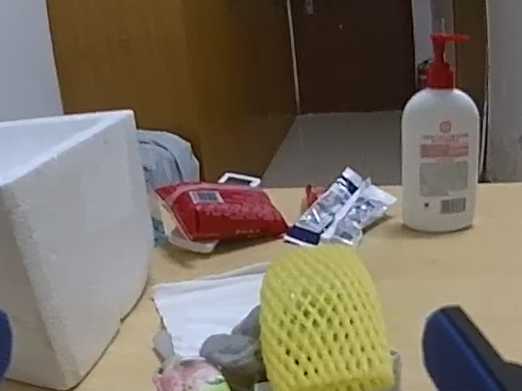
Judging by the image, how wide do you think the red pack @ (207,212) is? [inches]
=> about 2.3 inches
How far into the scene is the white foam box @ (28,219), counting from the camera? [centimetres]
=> about 28.3 centimetres
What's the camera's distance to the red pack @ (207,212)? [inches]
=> about 19.0 inches
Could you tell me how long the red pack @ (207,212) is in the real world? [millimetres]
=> about 114 millimetres
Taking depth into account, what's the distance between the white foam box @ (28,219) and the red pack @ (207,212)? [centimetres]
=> about 22.6 centimetres
